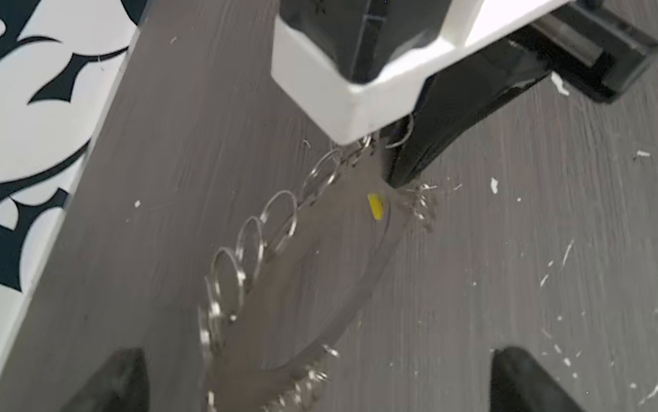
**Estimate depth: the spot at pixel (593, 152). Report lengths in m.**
Roughly 0.419 m from the viewpoint.

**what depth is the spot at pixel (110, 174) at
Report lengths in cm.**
Depth: 61.8 cm.

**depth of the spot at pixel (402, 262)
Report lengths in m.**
The camera is 0.445 m from the spot at pixel (402, 262).

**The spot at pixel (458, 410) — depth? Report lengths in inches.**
It's 15.6 in away.

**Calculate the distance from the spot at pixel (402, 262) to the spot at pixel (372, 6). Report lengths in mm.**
approx 366 mm

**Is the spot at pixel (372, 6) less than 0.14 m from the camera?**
yes

